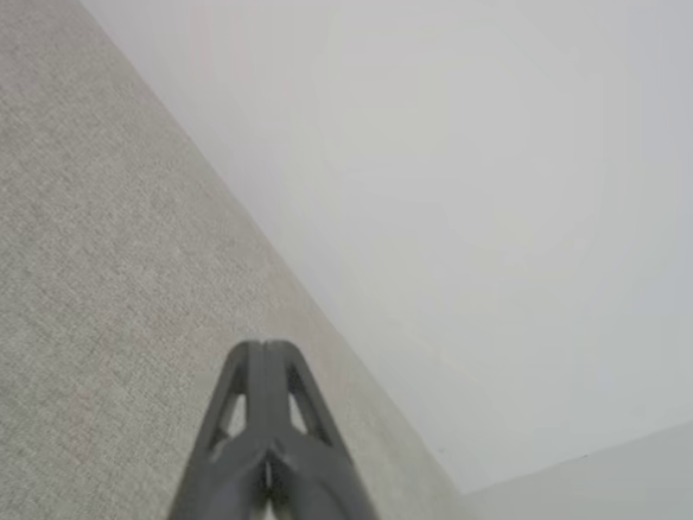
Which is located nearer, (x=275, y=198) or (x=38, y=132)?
(x=38, y=132)

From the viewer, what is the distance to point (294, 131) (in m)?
0.569

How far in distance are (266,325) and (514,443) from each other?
1.897ft

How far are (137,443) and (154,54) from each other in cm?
42.8

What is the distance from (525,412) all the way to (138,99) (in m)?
0.629

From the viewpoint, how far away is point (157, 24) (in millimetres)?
516

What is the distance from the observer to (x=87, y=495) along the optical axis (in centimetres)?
18.0

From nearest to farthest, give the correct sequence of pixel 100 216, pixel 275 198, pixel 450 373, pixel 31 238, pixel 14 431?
1. pixel 14 431
2. pixel 31 238
3. pixel 100 216
4. pixel 275 198
5. pixel 450 373

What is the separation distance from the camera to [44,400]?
183mm

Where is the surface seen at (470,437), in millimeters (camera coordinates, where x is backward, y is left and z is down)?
(-815, -165, 242)

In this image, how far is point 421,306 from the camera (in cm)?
68.7

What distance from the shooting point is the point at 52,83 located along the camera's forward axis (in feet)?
0.933

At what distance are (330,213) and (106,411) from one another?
1.430ft

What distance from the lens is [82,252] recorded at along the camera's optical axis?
0.236m

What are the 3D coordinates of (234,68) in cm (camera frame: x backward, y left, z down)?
(-54.0, 10.7, -18.1)

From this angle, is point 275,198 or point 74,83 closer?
point 74,83

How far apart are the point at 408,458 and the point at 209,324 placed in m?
0.230

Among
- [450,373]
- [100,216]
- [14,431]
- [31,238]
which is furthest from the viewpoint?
[450,373]

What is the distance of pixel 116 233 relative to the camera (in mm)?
265

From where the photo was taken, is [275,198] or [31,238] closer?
[31,238]

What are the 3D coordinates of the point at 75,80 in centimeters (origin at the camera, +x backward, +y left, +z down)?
(-30.8, 15.2, -10.2)

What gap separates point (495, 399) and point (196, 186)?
0.541 m

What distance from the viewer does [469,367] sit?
0.740 meters
